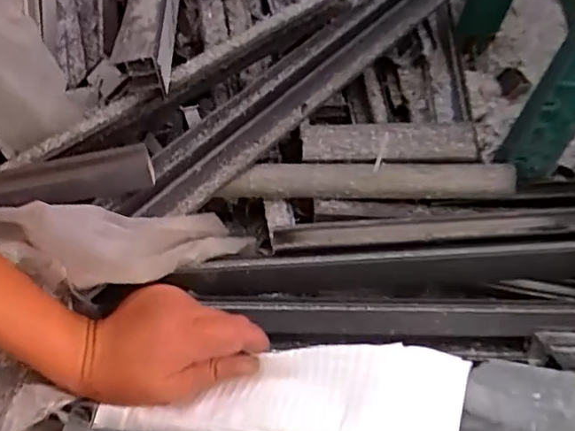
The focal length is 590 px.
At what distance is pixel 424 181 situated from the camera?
48.3cm

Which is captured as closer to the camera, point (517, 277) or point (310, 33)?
point (517, 277)

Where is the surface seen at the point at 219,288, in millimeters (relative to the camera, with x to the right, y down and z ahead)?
(-52, 55, 440)

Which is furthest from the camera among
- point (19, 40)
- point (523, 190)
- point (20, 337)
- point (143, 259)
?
point (523, 190)

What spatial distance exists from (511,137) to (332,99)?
0.498 feet

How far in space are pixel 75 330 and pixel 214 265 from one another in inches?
4.36

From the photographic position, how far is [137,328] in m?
0.374

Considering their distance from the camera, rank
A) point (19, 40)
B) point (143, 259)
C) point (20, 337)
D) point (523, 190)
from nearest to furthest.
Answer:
1. point (20, 337)
2. point (143, 259)
3. point (19, 40)
4. point (523, 190)

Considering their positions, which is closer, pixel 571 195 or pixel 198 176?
pixel 198 176

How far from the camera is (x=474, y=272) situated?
18.21 inches

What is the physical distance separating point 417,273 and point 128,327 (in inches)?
8.62

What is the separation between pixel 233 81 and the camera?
553 millimetres

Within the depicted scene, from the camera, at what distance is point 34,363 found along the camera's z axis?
35.7 cm

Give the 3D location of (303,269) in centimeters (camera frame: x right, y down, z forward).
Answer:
(1.1, 4.0, 43.7)

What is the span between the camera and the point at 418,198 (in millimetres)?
488

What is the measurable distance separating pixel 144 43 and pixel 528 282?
0.346 meters

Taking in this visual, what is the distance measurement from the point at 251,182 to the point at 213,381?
0.168 meters

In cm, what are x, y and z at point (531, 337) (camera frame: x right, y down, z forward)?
(17.2, 8.9, 44.5)

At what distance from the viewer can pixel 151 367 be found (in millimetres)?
359

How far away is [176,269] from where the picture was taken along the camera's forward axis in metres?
0.420

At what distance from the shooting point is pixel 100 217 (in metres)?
0.382

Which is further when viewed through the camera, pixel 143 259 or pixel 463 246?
pixel 463 246

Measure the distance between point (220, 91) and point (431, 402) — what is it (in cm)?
32.8
